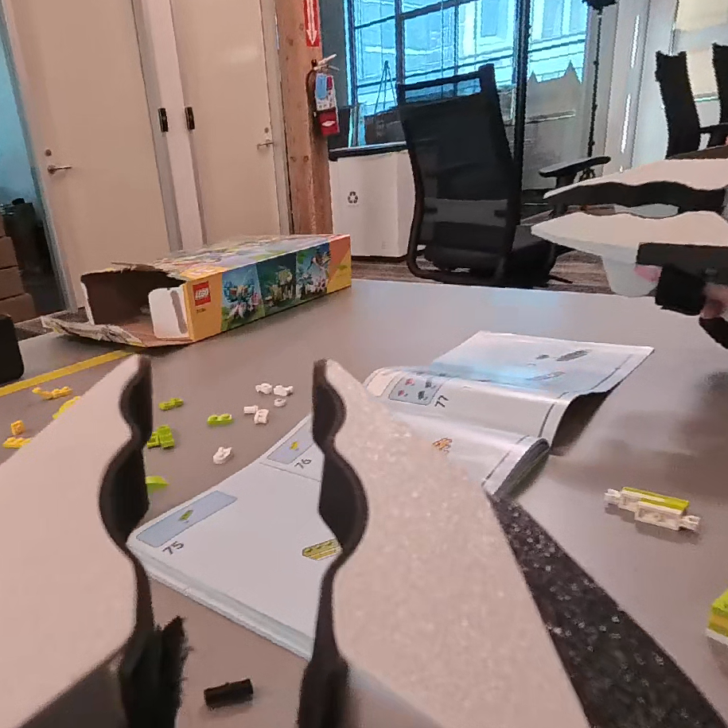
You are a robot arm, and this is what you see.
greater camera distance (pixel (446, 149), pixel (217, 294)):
Pixel (446, 149)
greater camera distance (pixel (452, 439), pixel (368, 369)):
Pixel (368, 369)
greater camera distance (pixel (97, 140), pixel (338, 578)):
Pixel (97, 140)
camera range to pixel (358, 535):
9.0 cm
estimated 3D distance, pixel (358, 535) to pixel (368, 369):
42.1 cm
